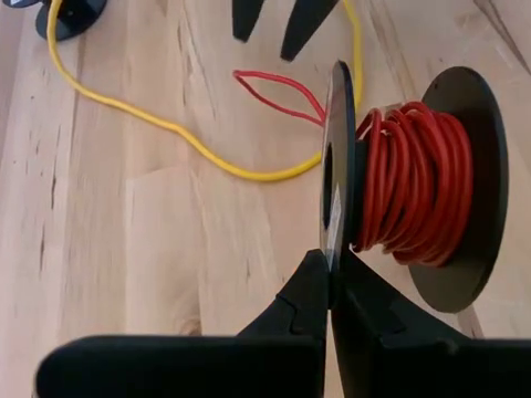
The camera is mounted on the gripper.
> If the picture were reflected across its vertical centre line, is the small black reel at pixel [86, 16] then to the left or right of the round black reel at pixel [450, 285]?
Right.
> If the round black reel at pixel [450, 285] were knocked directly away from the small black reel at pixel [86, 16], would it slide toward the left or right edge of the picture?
Right.
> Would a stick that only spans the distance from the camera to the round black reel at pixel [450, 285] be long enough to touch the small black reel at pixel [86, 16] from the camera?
No.
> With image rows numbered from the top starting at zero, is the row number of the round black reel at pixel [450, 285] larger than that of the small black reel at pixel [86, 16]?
Yes.
